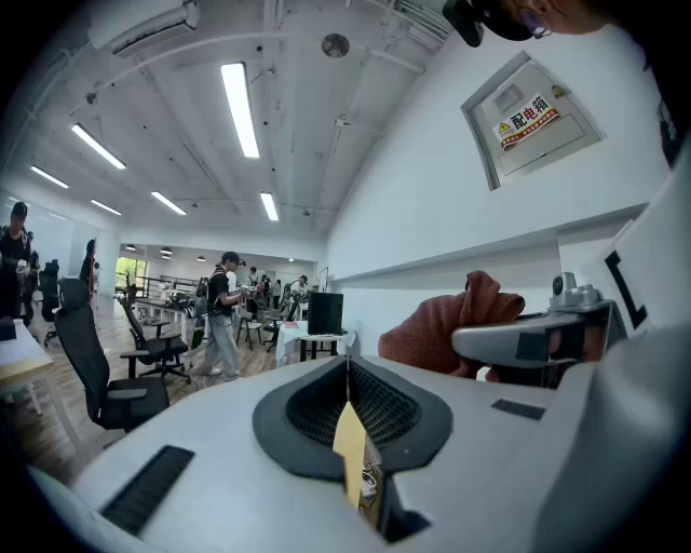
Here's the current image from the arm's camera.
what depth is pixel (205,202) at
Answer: I'd estimate 12.1 ft.
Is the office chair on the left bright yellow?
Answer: No, it's black.
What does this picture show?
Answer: A wide-angle view of a bright indoor workspace with white walls, office chairs, tables and several people, seen over a pale grey device with a reddish-brown cloth nearby.
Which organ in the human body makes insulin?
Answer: The pancreas.
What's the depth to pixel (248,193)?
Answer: Maybe 11.4 ft.
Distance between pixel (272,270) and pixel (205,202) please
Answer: Around 9.8 ft.
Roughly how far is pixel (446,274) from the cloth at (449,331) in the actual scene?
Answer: Close to 2.9 ft.
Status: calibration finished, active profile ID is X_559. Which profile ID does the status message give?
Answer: X_559
